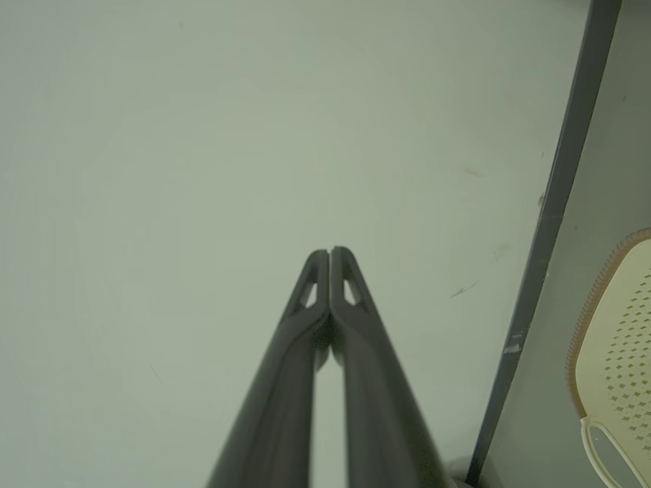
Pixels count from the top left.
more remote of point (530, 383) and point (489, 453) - Point (489, 453)
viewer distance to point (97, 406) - 71 centimeters
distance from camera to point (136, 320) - 62 centimeters
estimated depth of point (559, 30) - 50 centimeters
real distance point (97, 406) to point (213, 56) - 69 centimeters
